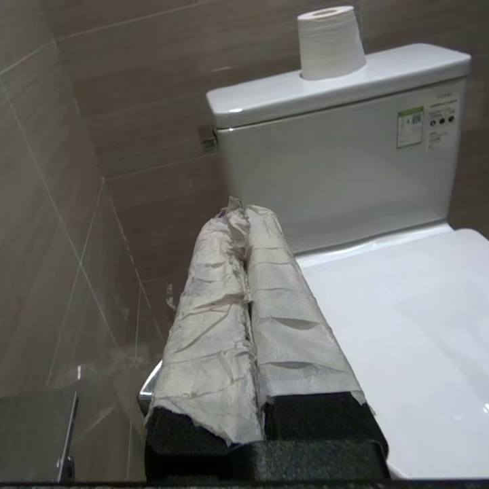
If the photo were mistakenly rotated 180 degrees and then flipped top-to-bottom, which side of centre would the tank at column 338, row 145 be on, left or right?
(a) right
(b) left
(b)
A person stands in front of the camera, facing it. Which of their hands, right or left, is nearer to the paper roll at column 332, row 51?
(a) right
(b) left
(b)
